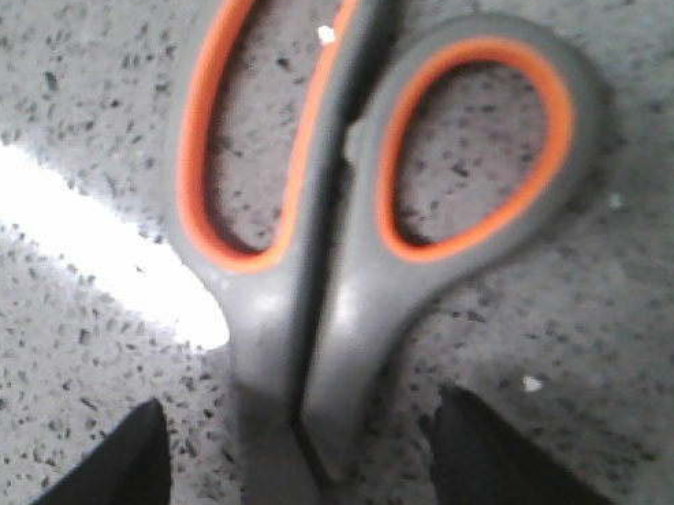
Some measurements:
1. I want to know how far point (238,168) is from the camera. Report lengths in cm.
Around 13.9 cm
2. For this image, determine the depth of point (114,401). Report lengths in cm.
Around 14.3 cm
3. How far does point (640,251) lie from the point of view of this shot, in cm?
Around 13.4 cm
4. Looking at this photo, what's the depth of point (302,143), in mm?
Around 127 mm
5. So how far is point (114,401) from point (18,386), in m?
Around 0.022 m
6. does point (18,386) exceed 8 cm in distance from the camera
Yes
